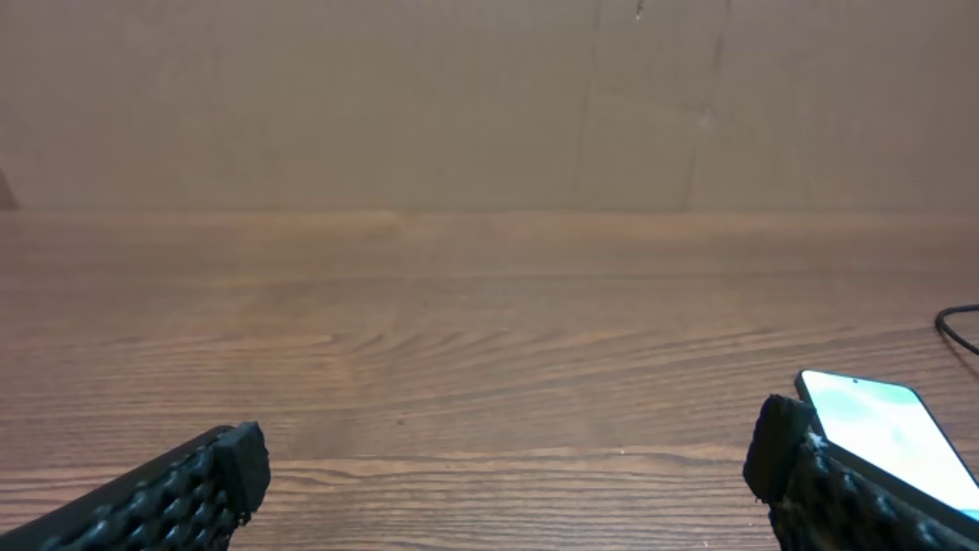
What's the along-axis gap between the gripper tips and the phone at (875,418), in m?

0.179 m.

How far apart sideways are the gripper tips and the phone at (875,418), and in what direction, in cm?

Right: 25.4 cm.

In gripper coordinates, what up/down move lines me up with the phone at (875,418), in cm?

Down: 15.3 cm.

